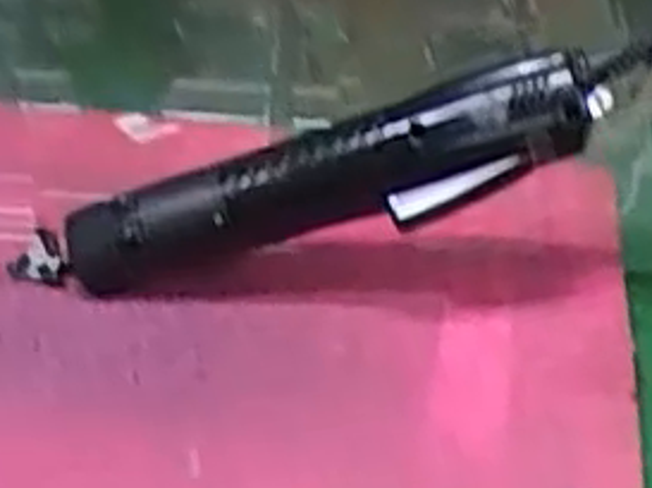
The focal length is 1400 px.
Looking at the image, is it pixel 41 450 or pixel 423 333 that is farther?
pixel 423 333

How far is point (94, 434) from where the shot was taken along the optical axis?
48.7 cm

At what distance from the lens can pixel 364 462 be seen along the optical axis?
47.5cm

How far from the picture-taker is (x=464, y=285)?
54.3 cm

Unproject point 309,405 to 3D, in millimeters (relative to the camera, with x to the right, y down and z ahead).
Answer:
(-6, 58, 501)

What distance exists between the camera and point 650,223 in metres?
0.57

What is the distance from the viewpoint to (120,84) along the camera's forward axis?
2.079 ft

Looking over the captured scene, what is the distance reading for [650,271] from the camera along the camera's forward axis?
1.856 ft

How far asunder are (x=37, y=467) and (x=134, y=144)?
0.18m

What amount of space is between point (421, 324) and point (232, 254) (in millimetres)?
76

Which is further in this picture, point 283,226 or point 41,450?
point 283,226

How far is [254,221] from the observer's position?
0.52 meters

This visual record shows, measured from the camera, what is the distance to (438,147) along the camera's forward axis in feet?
1.64

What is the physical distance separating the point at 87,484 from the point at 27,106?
0.711 ft

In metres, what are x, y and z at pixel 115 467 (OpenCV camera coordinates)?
(-0.070, 0.075, 0.471)

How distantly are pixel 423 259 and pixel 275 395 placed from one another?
88mm

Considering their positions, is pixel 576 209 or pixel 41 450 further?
pixel 576 209

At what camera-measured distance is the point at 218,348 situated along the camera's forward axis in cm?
52.0

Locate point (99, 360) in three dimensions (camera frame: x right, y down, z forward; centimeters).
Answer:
(-8.2, 4.2, 51.5)

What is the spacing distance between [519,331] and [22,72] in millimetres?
254
